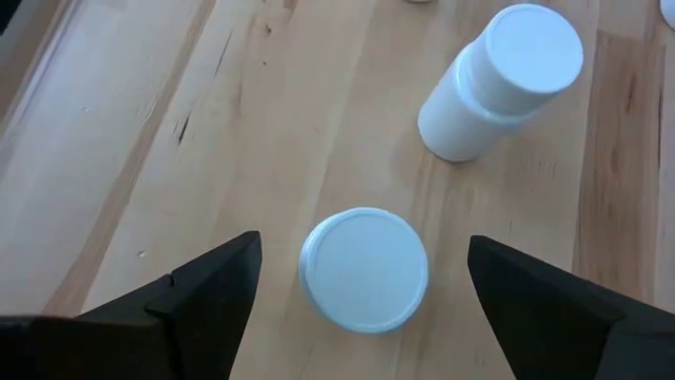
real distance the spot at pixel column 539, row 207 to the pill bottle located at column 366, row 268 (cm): 13
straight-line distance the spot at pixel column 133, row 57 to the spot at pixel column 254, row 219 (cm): 11
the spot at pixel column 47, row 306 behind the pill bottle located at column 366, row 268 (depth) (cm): 5
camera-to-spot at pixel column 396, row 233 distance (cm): 10
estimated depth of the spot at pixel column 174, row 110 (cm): 17
